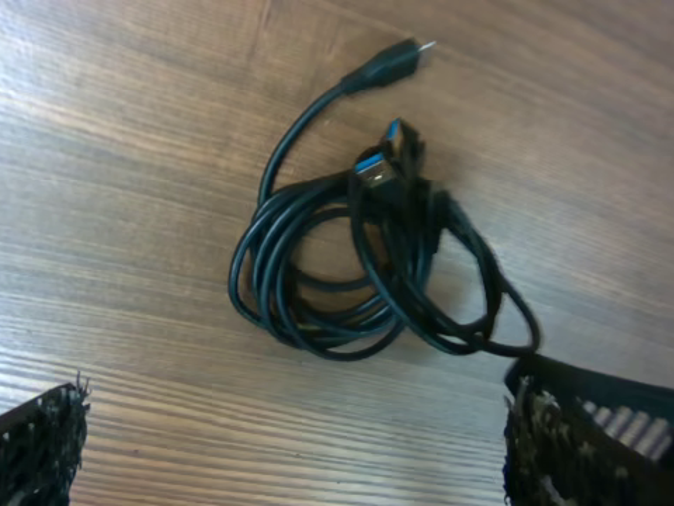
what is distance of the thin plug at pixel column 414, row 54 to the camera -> 243mm
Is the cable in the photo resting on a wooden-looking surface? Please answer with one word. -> Yes
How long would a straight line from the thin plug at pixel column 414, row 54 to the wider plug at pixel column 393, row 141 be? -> 49mm
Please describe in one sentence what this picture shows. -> The picture shows a coiled black cable with blue-marked connectors lying on a brown wood-grain surface, with parts of a dark gripper visible at the lower edges.
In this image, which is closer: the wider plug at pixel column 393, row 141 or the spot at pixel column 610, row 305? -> The wider plug at pixel column 393, row 141
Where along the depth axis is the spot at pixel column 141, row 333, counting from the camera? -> 251mm
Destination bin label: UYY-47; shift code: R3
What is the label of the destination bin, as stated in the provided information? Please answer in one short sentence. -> The destination bin label is UYY-47.
